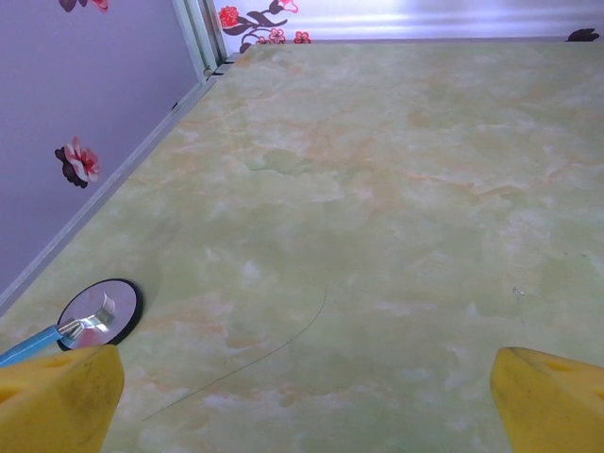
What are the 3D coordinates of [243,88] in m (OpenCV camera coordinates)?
(-0.058, -0.136, 0.364)

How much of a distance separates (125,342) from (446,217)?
188 millimetres

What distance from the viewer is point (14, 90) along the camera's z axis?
0.27 metres

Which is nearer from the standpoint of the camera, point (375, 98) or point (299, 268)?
point (299, 268)

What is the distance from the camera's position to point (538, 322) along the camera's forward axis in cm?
16.7

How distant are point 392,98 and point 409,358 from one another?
0.743 feet

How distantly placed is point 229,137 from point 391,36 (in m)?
0.23

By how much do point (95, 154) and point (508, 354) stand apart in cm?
37.0

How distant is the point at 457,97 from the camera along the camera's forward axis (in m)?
0.30

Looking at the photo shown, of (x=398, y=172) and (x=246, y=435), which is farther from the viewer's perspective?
(x=398, y=172)

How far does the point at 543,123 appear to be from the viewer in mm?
265

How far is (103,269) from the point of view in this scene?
0.22 m

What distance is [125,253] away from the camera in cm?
23.0

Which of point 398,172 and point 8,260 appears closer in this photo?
point 398,172

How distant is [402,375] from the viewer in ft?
0.52

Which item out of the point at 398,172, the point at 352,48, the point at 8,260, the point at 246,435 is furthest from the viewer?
the point at 352,48

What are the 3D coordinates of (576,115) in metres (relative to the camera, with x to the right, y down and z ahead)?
(0.199, -0.080, 0.266)

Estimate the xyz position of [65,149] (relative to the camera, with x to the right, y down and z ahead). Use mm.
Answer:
(-204, -66, 317)

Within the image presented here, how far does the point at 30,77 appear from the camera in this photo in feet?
0.93

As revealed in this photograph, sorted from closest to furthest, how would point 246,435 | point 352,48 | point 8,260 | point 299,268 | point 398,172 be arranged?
point 246,435, point 299,268, point 398,172, point 8,260, point 352,48

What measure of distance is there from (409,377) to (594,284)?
4.03 inches

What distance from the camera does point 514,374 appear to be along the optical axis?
0.267 feet

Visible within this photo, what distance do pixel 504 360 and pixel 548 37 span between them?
40.2cm
